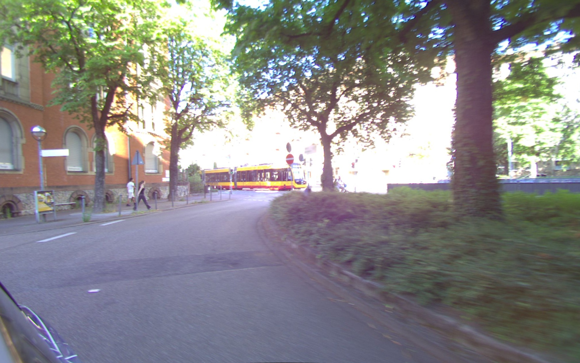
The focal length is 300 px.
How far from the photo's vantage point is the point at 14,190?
44.9 ft

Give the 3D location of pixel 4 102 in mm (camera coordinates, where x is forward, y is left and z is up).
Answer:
(13355, 12474, 3354)

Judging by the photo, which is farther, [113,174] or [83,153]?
[113,174]

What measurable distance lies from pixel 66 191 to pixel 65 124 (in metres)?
3.68

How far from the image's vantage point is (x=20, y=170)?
1411 cm

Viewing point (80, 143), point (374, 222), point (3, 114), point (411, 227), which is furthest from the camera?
point (80, 143)

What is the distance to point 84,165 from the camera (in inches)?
725

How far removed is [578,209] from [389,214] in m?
3.84

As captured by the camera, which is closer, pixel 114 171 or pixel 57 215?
pixel 57 215

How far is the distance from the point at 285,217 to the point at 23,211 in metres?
13.6

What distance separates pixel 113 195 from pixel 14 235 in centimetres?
1089

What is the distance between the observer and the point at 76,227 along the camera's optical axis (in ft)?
37.1

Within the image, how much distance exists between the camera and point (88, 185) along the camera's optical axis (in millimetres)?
18554

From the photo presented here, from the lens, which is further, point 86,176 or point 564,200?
point 86,176

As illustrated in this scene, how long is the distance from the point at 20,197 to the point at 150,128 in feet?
36.6

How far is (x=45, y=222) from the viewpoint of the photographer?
12.0 metres

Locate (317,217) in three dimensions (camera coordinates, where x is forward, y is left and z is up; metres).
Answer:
(6.60, -0.70, -0.78)

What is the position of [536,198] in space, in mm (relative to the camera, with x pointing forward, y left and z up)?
(6749, -5625, -403)

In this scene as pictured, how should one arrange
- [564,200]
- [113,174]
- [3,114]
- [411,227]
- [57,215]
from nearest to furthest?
[411,227], [564,200], [3,114], [57,215], [113,174]

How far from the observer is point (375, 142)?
52.8 ft

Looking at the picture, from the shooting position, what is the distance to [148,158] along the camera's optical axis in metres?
23.9

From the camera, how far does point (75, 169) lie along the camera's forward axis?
58.6 feet

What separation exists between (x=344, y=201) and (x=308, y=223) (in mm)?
1474
